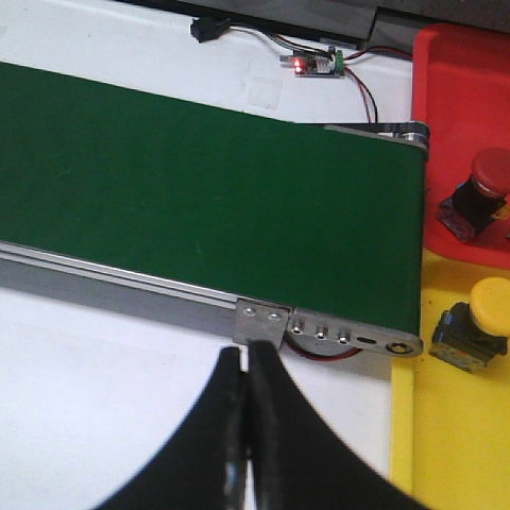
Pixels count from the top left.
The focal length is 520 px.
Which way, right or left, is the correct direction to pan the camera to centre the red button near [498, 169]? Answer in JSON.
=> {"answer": "right"}
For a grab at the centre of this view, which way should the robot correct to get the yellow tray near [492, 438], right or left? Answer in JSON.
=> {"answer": "right"}
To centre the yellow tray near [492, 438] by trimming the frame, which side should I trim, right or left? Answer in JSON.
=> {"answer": "left"}
